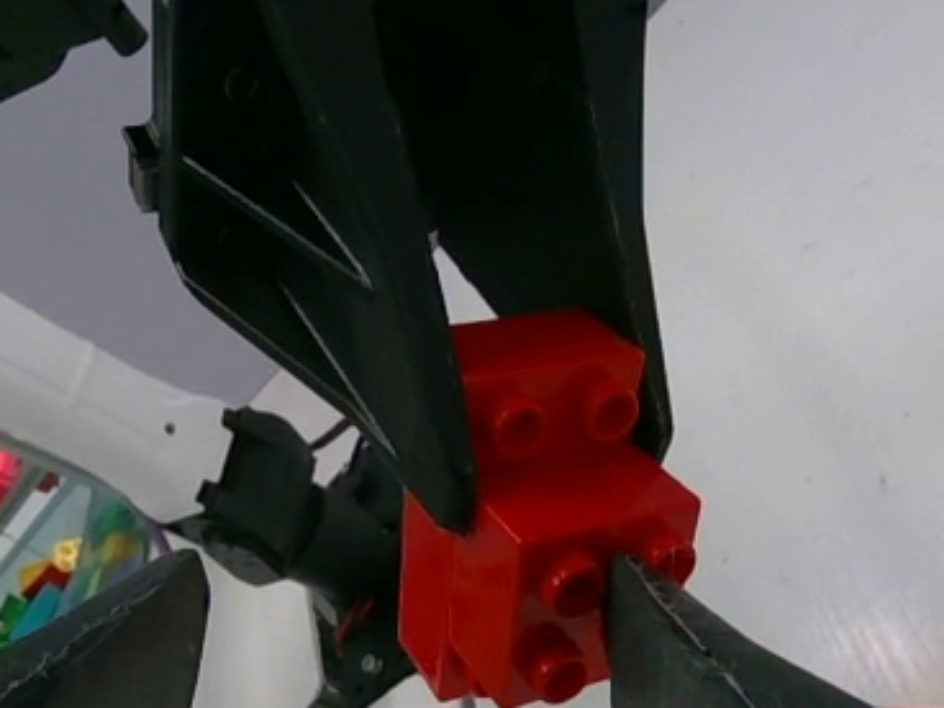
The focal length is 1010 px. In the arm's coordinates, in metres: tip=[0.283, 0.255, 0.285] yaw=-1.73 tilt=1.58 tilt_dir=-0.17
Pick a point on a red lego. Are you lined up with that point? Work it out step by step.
Red lego: pixel (547, 529)
Spot straight below the gripper: (480, 611)
Offset right in the picture ~ 0.019 m
Offset up in the picture ~ 0.003 m
Picture right, in the arm's axes = (cos(yaw), sin(yaw)) = (cos(-1.73), sin(-1.73)) = (-0.159, -0.987)
Picture up, in the arm's axes = (-sin(yaw), cos(yaw)) = (0.987, -0.159)
Move = offset right * picture right + offset up * picture up = 0.019 * (-0.159, -0.987) + 0.003 * (0.987, -0.159) = (0.000, -0.019) m
Target = tip + move = (0.283, 0.255) + (0.000, -0.019) = (0.283, 0.236) m
Distance to move = sqrt(0.000**2 + (-0.019)**2) = 0.019 m
Lined up (within 0.02 m)? 0.019 < 0.02, so yes
